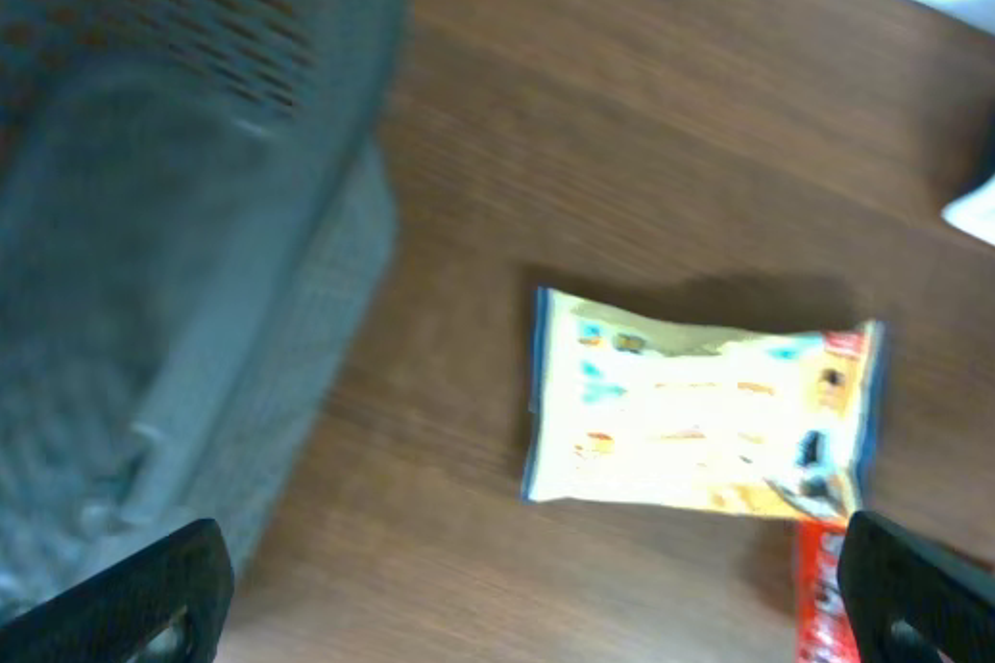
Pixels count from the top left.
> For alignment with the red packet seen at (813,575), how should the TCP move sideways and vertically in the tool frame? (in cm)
right by 17.9 / down by 25.0
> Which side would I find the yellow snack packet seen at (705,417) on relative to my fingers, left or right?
right
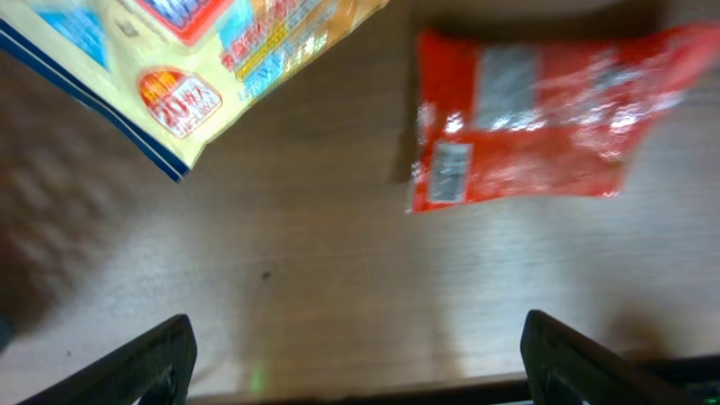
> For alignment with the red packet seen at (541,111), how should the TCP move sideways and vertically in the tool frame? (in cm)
right by 10.3 / up by 2.8
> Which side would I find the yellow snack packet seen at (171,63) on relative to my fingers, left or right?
left
